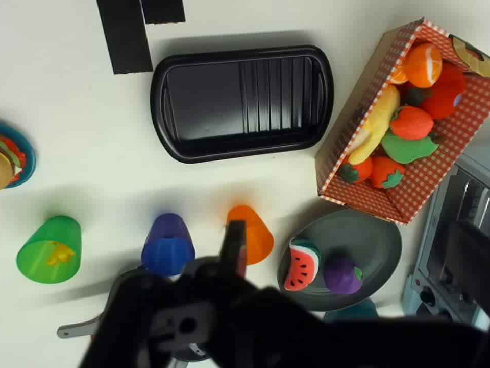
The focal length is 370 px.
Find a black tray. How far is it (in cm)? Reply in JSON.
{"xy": [243, 101], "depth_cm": 54.7}
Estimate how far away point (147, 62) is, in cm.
49.3
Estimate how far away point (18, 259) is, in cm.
51.0
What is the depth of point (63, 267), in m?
0.54
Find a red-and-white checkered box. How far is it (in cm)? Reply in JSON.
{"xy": [395, 203], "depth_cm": 63.2}
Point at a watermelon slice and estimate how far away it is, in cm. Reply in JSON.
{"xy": [304, 253], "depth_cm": 64.6}
